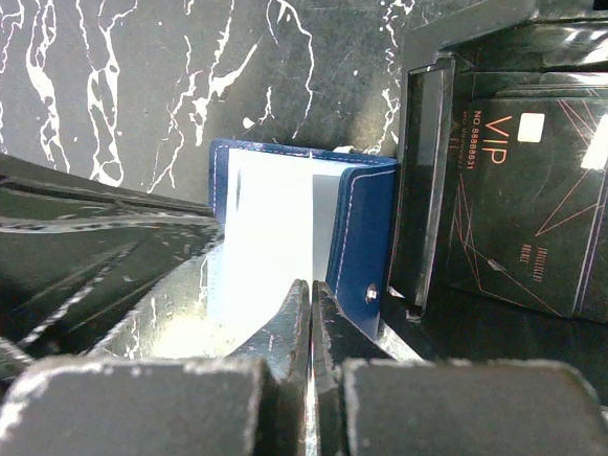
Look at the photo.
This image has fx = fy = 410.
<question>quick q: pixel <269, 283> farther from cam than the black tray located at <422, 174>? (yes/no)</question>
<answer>Yes.</answer>
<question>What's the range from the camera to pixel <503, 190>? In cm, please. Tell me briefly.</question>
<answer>Measured from the camera, pixel <503, 190> is 17.2 cm away.</answer>
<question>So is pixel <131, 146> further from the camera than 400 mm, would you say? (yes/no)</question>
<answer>No.</answer>
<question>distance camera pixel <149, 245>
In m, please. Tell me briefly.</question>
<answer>Pixel <149, 245> lies at roughly 0.147 m from the camera.</answer>
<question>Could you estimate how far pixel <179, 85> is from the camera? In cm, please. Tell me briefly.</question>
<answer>Pixel <179, 85> appears at a camera distance of 23.7 cm.</answer>
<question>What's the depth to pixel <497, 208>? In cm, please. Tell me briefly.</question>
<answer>Measured from the camera, pixel <497, 208> is 17.5 cm away.</answer>
